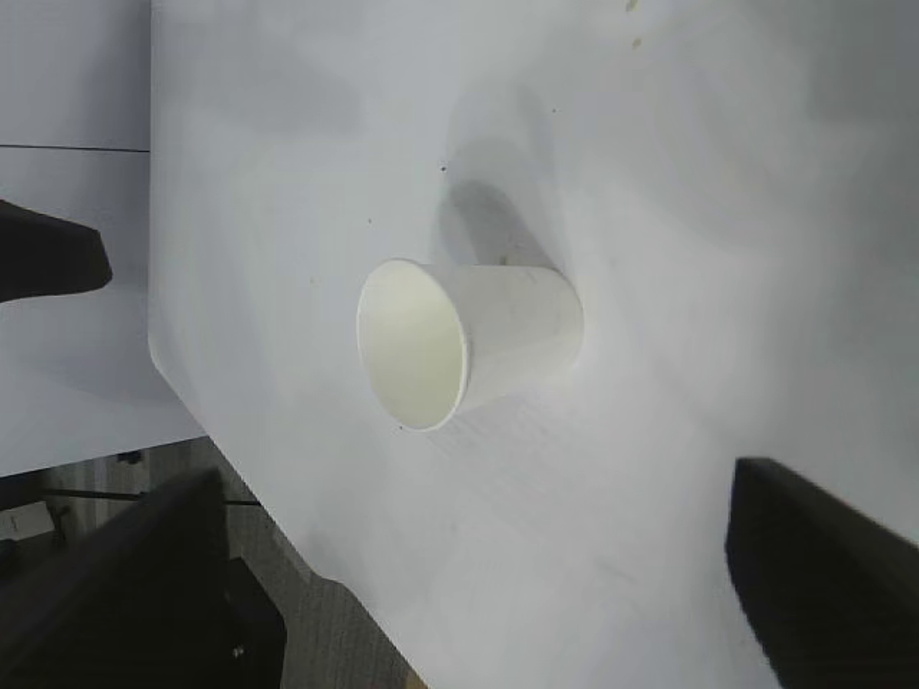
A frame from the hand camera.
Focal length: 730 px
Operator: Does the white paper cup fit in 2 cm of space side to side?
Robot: No.
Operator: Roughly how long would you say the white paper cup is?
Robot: About 9.6 cm.
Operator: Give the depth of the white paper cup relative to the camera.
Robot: About 26.6 cm.
